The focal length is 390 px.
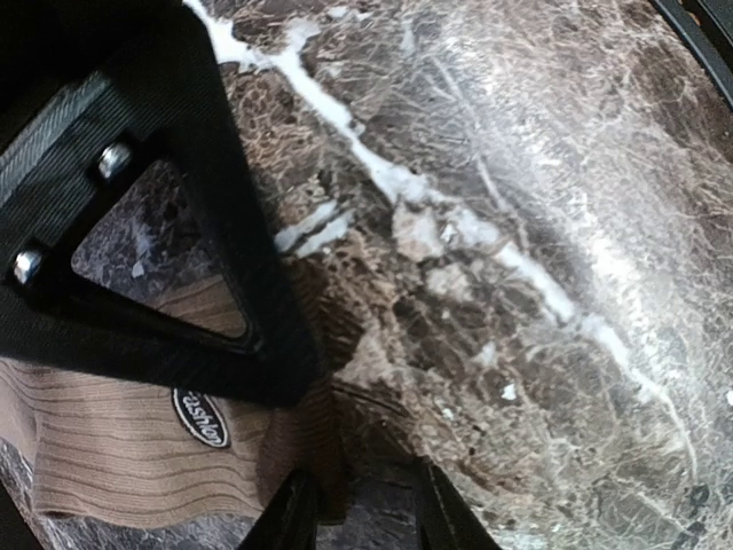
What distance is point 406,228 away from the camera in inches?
3.65

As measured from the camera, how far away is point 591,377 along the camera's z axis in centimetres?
8.4

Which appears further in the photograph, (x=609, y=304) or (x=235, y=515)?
(x=235, y=515)

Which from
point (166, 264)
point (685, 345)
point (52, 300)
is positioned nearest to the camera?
point (52, 300)

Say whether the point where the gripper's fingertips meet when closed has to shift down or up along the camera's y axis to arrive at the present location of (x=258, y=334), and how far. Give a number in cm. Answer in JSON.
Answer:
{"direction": "up", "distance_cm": 4.2}

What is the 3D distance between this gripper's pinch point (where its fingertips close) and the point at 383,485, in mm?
8

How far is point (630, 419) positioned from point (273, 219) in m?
0.11

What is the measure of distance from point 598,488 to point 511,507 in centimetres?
2.6

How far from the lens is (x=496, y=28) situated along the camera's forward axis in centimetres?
8.3

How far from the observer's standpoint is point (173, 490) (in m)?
0.11

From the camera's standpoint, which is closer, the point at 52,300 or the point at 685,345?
the point at 52,300

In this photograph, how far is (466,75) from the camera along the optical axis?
3.40 inches

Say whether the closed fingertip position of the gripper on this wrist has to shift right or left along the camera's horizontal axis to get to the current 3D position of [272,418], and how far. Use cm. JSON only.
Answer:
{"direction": "left", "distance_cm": 2.6}

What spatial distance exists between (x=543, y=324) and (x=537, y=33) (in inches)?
2.93

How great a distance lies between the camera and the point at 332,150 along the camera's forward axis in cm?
9.6

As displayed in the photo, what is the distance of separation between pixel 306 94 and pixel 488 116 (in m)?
0.05

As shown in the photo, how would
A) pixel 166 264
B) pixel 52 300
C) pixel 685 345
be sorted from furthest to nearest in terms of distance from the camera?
pixel 166 264, pixel 685 345, pixel 52 300

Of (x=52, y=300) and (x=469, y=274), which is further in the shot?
(x=469, y=274)

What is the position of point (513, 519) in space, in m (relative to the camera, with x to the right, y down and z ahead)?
(0.044, 0.068, 0.090)

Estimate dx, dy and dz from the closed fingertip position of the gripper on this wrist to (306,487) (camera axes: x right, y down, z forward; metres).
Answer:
(-0.015, -0.003, -0.007)

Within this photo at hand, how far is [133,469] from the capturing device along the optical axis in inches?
4.36

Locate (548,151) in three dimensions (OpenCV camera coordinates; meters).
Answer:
(0.046, -0.030, 0.083)

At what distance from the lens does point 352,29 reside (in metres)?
0.09

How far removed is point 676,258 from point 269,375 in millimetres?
102

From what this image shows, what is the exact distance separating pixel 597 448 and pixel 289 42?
0.457ft

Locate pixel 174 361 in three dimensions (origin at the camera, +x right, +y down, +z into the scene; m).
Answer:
(-0.034, 0.016, 0.067)

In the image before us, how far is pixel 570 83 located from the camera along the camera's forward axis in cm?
8.0
